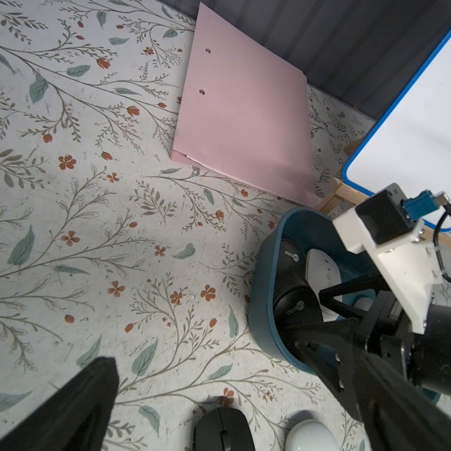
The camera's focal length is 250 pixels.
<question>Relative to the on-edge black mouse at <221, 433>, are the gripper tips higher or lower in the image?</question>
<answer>higher</answer>
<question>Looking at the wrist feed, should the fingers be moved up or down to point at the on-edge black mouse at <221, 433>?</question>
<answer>down</answer>
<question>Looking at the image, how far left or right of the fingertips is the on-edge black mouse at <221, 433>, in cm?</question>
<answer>left 0.9 cm</answer>
